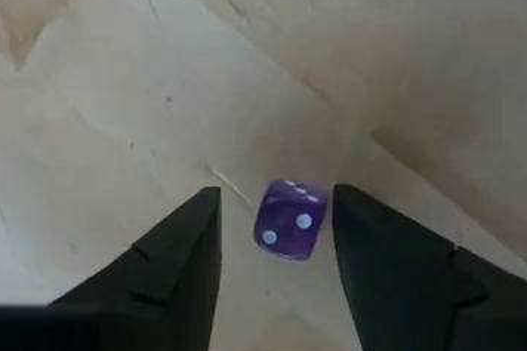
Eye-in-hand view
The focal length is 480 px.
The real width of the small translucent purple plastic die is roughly 1.3 cm.
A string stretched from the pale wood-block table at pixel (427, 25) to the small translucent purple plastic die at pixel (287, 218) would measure 4.7 cm.
